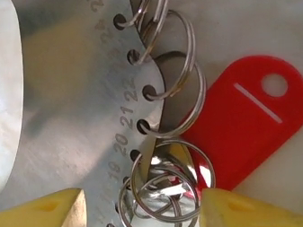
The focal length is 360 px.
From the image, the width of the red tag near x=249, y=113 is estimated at 2 cm.
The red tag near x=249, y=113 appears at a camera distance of 9 cm.
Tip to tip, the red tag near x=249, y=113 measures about 3 cm.
